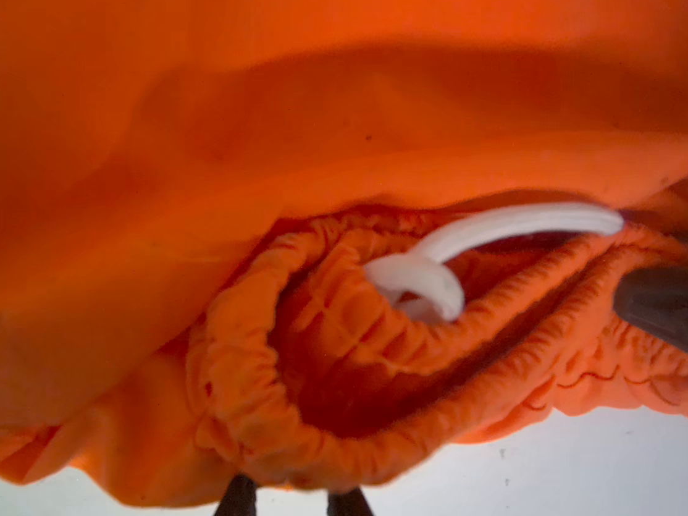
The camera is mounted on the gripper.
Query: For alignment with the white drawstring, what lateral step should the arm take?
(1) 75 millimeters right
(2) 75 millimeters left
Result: (1)
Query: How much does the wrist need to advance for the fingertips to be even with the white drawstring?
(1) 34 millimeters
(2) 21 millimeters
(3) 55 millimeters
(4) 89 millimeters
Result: (1)
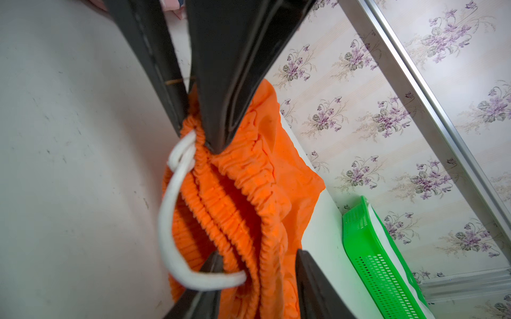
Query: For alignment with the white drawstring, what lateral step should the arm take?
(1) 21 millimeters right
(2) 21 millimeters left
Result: (2)
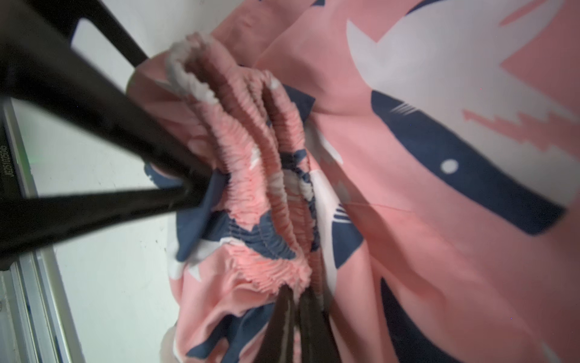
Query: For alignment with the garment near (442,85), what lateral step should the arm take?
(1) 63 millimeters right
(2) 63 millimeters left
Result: (1)
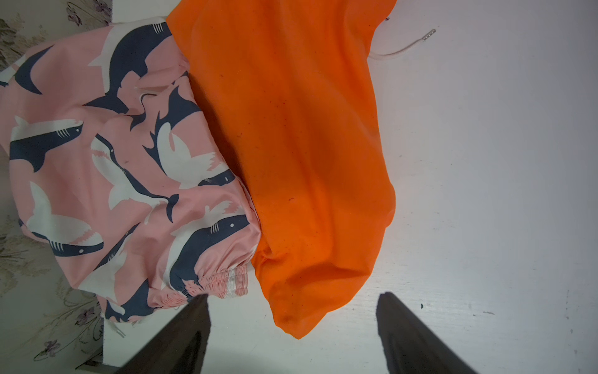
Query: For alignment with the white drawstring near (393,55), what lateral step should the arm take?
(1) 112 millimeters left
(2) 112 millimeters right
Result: (2)
